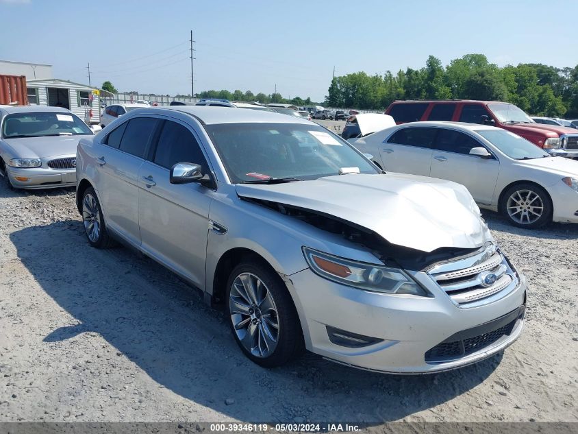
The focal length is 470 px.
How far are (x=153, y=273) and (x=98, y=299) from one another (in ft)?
2.53

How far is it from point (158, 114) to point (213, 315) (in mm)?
2103

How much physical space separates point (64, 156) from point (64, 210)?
1.37 metres

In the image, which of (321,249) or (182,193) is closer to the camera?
(321,249)

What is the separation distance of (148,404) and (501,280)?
8.05ft

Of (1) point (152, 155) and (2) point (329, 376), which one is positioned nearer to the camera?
(2) point (329, 376)

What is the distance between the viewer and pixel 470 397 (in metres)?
3.11

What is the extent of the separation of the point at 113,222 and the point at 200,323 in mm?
1849

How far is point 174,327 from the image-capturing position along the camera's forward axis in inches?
155

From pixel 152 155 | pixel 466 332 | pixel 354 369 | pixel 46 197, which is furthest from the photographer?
pixel 46 197

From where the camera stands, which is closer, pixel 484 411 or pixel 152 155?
pixel 484 411

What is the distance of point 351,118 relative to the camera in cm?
1227

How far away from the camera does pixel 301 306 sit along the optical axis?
296cm

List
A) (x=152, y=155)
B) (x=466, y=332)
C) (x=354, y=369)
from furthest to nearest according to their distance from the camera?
(x=152, y=155) > (x=354, y=369) > (x=466, y=332)

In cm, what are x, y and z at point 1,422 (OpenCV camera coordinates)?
(-168, 119, 277)

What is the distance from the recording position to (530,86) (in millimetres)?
79469

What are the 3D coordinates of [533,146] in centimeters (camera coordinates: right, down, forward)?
(443, -128, 862)

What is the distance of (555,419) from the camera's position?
2.94 meters

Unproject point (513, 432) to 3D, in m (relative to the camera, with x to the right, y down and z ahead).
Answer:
(1.33, 1.27, 2.81)

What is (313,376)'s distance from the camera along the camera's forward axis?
3309 millimetres

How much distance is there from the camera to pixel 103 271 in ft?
16.8

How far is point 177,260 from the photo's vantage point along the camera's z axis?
4.12 meters

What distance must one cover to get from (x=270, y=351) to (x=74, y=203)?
6.23 m
